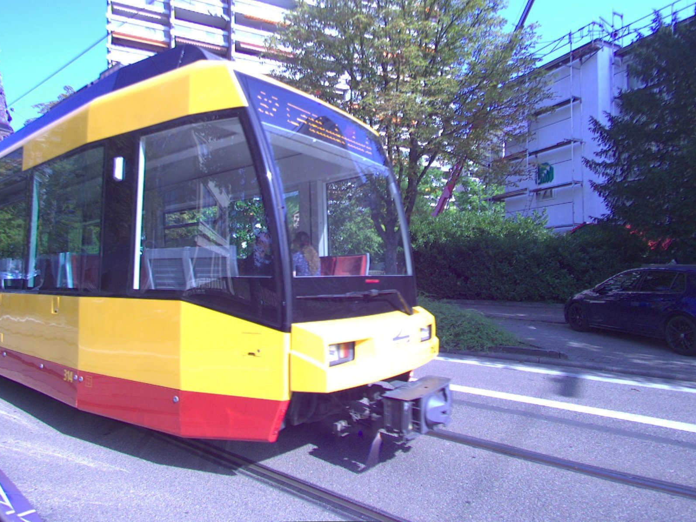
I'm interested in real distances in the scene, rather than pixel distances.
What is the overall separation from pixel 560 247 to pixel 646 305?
6278mm

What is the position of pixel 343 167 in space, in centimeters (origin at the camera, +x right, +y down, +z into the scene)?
(-5, -101, 484)

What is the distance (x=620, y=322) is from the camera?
862 cm

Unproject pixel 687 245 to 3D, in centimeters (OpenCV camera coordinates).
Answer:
(896, -38, 1176)

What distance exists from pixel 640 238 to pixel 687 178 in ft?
6.62

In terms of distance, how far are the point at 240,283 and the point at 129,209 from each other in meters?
5.83

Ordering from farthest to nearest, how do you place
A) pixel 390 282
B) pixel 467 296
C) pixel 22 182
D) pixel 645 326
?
pixel 645 326, pixel 22 182, pixel 467 296, pixel 390 282

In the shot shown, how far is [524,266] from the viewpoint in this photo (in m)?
14.2

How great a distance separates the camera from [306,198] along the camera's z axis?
2444 mm

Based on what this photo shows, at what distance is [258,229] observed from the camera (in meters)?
2.72

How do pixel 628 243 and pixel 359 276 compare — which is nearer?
pixel 359 276

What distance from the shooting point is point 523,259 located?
1417 cm

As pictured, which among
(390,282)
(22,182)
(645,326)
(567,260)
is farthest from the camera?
(567,260)

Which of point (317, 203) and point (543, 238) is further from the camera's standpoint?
point (543, 238)

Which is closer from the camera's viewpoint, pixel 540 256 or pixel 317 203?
pixel 317 203

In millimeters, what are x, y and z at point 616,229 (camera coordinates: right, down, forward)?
(7554, -866, 12481)

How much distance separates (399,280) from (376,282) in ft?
0.39

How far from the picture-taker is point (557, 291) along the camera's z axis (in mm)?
13717

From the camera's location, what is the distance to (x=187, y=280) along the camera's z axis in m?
3.77

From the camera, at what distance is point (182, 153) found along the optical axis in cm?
287

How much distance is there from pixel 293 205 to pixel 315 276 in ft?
1.47

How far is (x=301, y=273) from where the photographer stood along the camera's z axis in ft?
8.29

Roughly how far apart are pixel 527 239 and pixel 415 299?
47.8 ft
